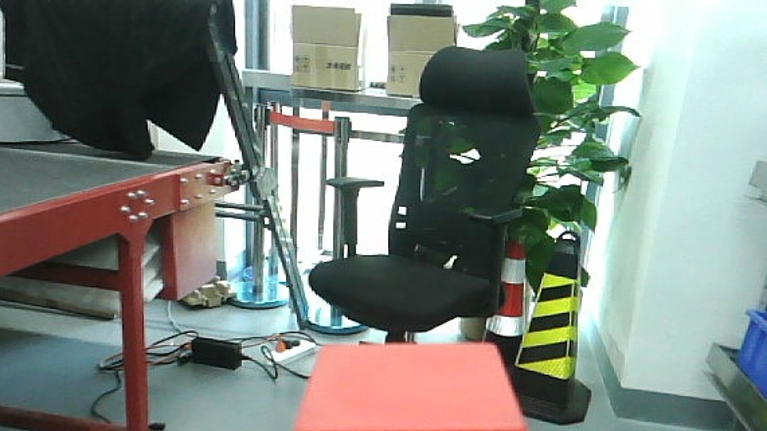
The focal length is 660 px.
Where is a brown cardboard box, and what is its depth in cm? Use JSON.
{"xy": [327, 32], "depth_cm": 257.8}
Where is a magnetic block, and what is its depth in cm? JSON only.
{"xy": [410, 430], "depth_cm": 10.5}
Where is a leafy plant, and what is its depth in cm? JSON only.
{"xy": [571, 61], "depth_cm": 239.2}
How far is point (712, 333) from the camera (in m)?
2.089
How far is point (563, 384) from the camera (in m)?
2.223
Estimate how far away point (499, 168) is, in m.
2.156
